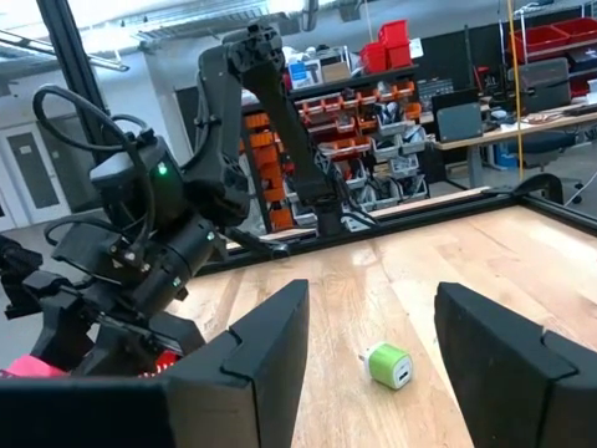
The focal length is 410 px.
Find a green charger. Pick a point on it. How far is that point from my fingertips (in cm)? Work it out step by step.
Where the fingertips would meet: at (370, 296), depth ≈ 10.9 cm
Green charger: at (386, 360), depth ≈ 35.9 cm
Ahead = object depth - fingertip depth = 35.9 - 10.9 = 25.0 cm
Right of the fingertips ≈ 3.8 cm
Down from the fingertips ≈ 9.9 cm
Distance = √(ahead² + right² + down²) = √(25.0² + 3.8² + 9.9²) = 27.2 cm
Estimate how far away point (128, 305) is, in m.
0.327
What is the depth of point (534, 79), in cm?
285.1
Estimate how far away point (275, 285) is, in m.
0.623
